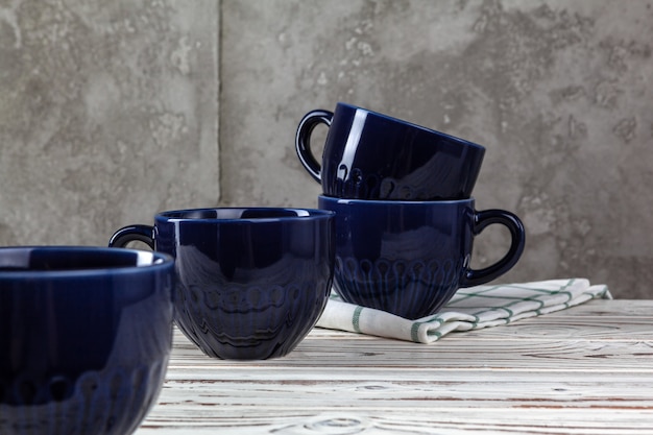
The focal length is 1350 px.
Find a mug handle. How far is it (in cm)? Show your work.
Location: (508, 257)
Opposite edges: (483, 283), (509, 212)
Apparent span = √((509 − 483)² + (283 − 212)²) = 76 px
Real span ≈ 5.2 cm
Depth = focal length × real span ÷ apparent span = 1350 × 5.2 ÷ 76 = 92.4 cm
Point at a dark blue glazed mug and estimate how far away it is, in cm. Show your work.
Location: (245, 274)
Opposite edges: (110, 243), (329, 293)
Apparent span = √((329 − 110)² + (293 − 243)²) = 225 px
Real span ≈ 12.9 cm
Depth = focal length × real span ÷ apparent span = 1350 × 12.9 ÷ 225 = 77.4 cm
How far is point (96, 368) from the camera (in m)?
0.599
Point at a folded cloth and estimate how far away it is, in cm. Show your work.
Location: (464, 310)
Opposite edges: (318, 327), (608, 291)
Apparent span = √((608 − 318)² + (327 − 291)²) = 292 px
Real span ≈ 20.1 cm
Depth = focal length × real span ÷ apparent span = 1350 × 20.1 ÷ 292 = 92.9 cm
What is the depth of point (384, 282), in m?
0.898
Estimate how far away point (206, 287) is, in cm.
76.9
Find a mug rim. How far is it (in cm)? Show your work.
Location: (243, 219)
Opposite edges: (155, 217), (333, 213)
Apparent span = √((333 − 155)² + (217 − 213)²) = 178 px
Real span ≈ 10.6 cm
Depth = focal length × real span ÷ apparent span = 1350 × 10.6 ÷ 178 = 80.4 cm
